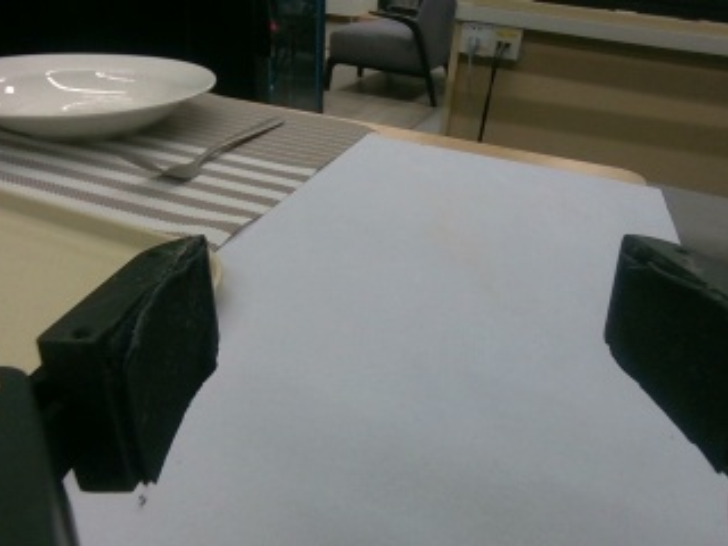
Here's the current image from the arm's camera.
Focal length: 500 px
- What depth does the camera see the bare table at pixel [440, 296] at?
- 0.242 meters
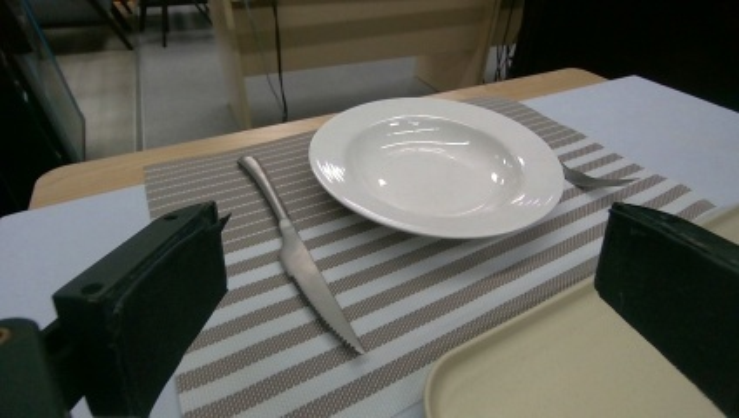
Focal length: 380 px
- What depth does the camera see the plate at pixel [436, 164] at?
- 0.362 meters
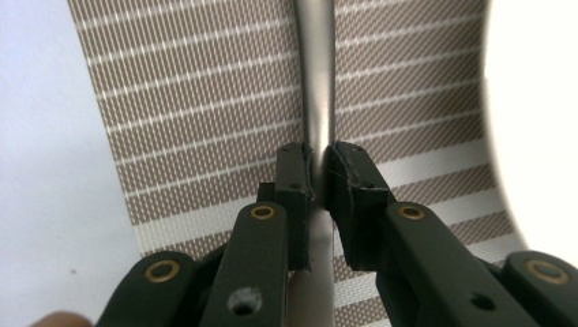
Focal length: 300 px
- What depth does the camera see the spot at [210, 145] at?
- 0.118 meters
